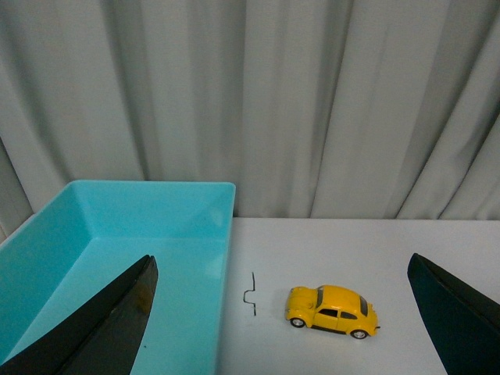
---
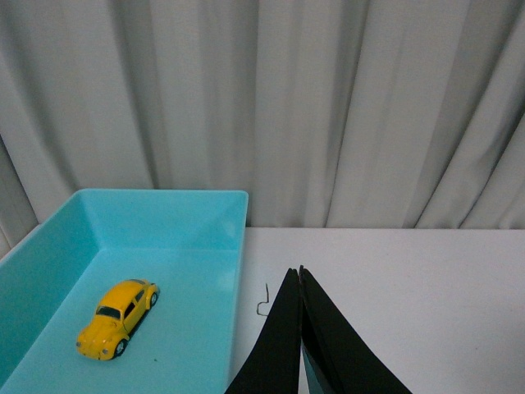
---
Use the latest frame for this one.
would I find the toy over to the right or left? left
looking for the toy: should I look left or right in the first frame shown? right
